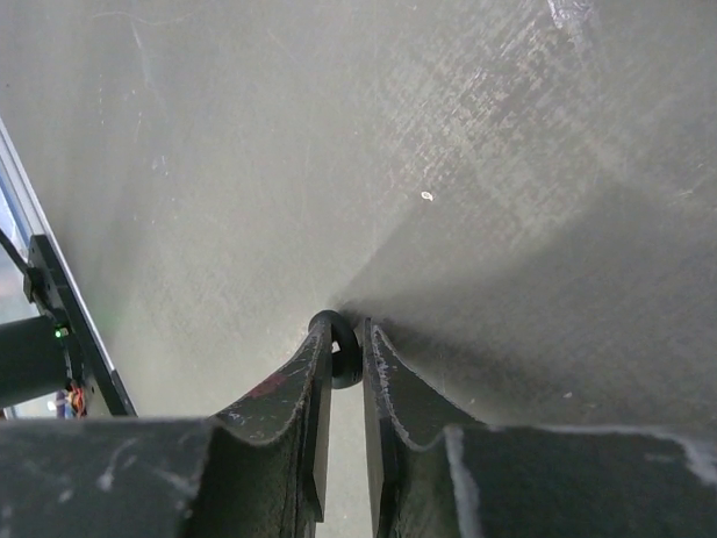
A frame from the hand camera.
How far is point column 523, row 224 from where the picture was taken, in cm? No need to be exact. Somewhere near 11 cm.
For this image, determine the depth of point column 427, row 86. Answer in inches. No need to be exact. Approximately 5 in.
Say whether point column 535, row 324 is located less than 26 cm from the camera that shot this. Yep.
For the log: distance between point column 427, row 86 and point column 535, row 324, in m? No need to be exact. My estimate is 0.07 m.
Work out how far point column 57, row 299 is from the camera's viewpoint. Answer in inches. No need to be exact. Somewhere near 15 in.
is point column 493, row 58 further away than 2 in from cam Yep.
